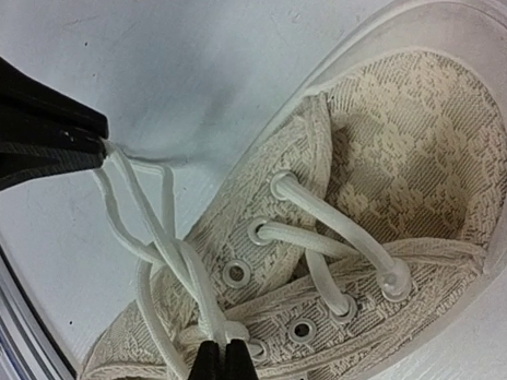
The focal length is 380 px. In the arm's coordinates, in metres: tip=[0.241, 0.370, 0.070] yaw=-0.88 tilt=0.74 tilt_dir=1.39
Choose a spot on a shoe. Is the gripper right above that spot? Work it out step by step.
Shoe: pixel (387, 194)
Where the gripper would land: (257, 335)
Error right in the image: about 0.035 m
Error up in the image: about 0.042 m
Image right, in the arm's axes = (cos(yaw), sin(yaw)) = (cos(-0.88), sin(-0.88)) = (0.637, -0.771)
Image up, in the arm's axes = (-sin(yaw), cos(yaw)) = (0.771, 0.637)
Move = error right * image right + error up * image up = 0.035 * (0.637, -0.771) + 0.042 * (0.771, 0.637) = (0.055, 0.000) m
Target = tip + move = (0.241, 0.370) + (0.055, 0.000) = (0.296, 0.370) m
Distance to move = sqrt(0.055^2 + 0.000^2) = 0.055 m
Lined up (within 0.02 m)? 0.055 >= 0.02, so no
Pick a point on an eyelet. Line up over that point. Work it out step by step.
Eyelet: pixel (302, 331)
Where the gripper would land: (257, 335)
Error right in the image: about 0.011 m
Error up in the image: about 0.001 m
Image right, in the arm's axes = (cos(yaw), sin(yaw)) = (cos(-0.88), sin(-0.88)) = (0.637, -0.771)
Image up, in the arm's axes = (-sin(yaw), cos(yaw)) = (0.771, 0.637)
Move = error right * image right + error up * image up = 0.011 * (0.637, -0.771) + 0.001 * (0.771, 0.637) = (0.008, -0.008) m
Target = tip + move = (0.241, 0.370) + (0.008, -0.008) = (0.249, 0.362) m
Distance to move = sqrt(0.008^2 + (-0.008)^2) = 0.011 m
Lined up before the move (within 0.02 m)? 0.011 < 0.02, so yes
